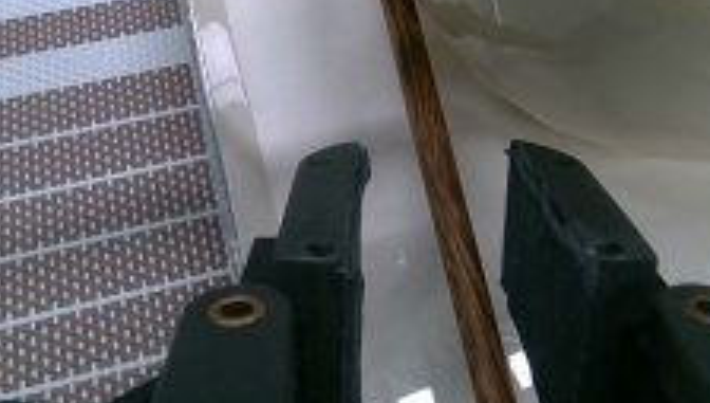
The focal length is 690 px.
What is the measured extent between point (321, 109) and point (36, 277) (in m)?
0.063

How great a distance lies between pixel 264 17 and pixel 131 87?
33mm

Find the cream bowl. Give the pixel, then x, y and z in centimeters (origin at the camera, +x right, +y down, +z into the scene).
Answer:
[673,20], at (3.7, -2.1, 7.8)

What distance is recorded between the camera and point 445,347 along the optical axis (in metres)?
0.121

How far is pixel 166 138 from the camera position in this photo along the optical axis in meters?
0.141

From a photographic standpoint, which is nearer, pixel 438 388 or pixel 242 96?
pixel 438 388

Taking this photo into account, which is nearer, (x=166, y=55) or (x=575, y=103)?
(x=575, y=103)

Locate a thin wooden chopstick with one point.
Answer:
(438, 176)

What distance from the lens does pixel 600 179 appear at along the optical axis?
0.447 feet

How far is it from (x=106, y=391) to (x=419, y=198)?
2.57 inches

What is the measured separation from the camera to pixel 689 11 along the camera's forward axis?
0.076 metres

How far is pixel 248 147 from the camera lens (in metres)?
0.135

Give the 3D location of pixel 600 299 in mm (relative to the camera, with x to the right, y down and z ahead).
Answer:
(25, 10, 71)

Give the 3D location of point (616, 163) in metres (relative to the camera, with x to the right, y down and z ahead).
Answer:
(0.053, -0.008, 0.138)

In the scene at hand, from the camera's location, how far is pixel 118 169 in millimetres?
138

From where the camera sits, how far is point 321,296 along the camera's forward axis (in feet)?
0.245

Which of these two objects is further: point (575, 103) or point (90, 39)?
point (90, 39)

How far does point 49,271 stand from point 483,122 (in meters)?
0.089

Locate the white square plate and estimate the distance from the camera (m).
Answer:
(232,20), 0.155 m

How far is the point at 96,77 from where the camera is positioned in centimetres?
14.8
